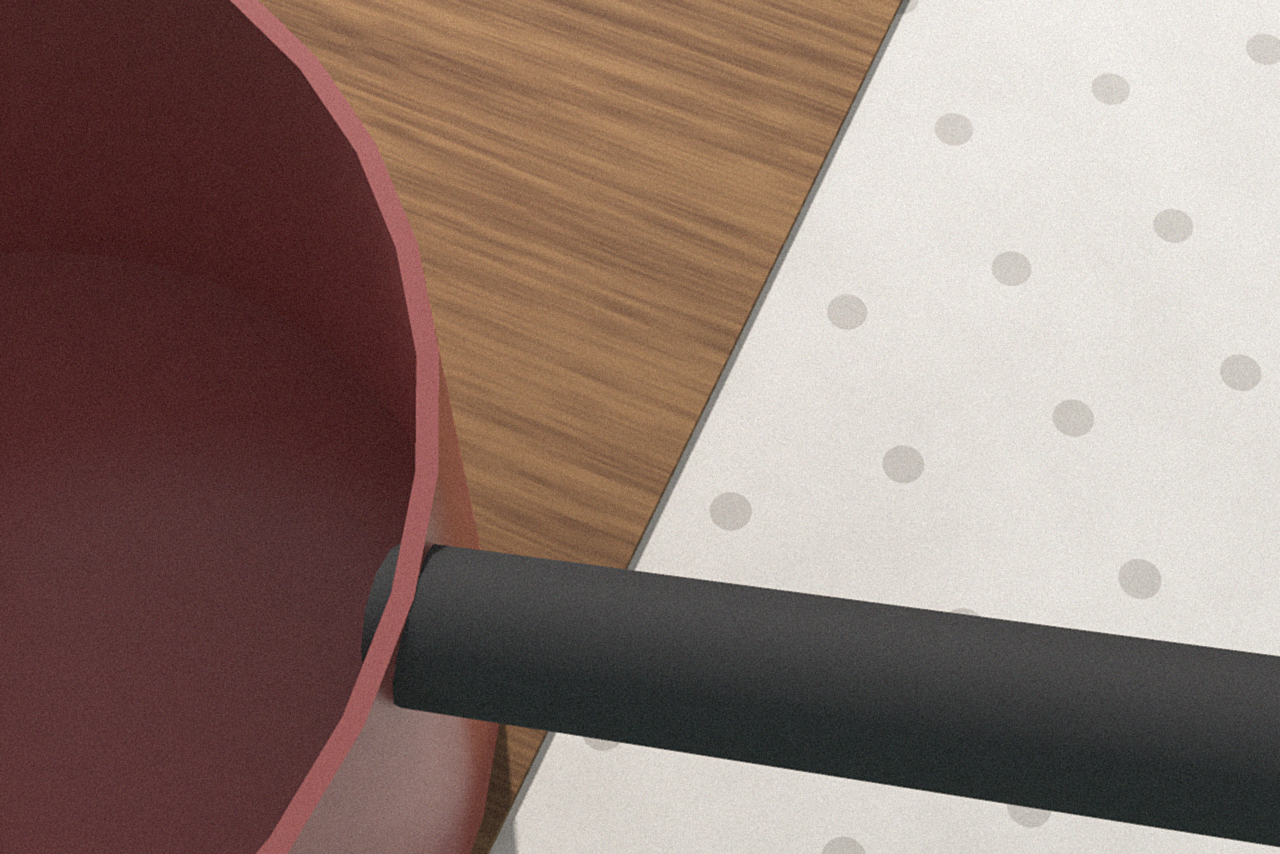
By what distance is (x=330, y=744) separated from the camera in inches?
9.70

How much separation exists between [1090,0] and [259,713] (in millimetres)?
229

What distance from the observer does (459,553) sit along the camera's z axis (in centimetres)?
26.0

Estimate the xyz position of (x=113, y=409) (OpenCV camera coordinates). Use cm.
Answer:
(-10.2, -0.3, 39.1)

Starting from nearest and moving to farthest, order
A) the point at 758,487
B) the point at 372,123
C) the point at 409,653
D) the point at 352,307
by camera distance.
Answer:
1. the point at 409,653
2. the point at 352,307
3. the point at 758,487
4. the point at 372,123

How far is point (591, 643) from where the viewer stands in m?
0.246

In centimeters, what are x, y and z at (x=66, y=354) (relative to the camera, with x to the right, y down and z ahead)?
(-11.3, -1.4, 39.6)

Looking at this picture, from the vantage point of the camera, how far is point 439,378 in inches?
10.55

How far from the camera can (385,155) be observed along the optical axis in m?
0.418

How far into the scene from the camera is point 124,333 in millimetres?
398

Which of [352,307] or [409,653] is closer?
[409,653]

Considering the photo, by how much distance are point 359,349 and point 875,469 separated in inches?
3.98

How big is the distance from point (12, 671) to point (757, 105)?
186 mm

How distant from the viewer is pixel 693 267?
40.5cm

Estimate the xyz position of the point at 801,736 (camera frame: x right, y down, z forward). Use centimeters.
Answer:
(1.9, 3.7, 24.0)

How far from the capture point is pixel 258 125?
326 millimetres

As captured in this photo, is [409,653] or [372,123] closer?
[409,653]

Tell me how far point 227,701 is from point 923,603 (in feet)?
0.424

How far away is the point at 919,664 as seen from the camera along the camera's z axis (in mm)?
236

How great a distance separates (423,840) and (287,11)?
0.667ft

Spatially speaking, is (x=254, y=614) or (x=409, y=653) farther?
(x=254, y=614)

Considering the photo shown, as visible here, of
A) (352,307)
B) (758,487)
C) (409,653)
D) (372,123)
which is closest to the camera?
(409,653)

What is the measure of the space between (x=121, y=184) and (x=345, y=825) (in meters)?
0.163
